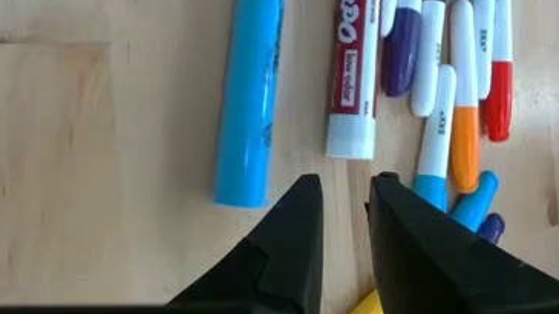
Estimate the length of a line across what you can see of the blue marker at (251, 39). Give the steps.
Physical size ≈ 1.7 cm
Edges: (230, 37), (280, 42)
Size in pixels = sqrt((280 - 230)^2 + (42 - 37)^2) = 50 px
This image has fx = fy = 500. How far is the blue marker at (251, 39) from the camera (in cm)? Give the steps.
Distance from the camera = focal length * physical size / size in pixels = 500 * 1.7 / 50 = 17.0 cm
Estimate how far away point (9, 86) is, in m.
0.147
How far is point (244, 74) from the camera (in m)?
0.168
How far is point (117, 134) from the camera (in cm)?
16.1
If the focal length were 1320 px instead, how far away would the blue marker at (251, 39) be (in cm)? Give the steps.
Distance from the camera = focal length * physical size / size in pixels = 1320 * 1.7 / 50 = 44.9 cm
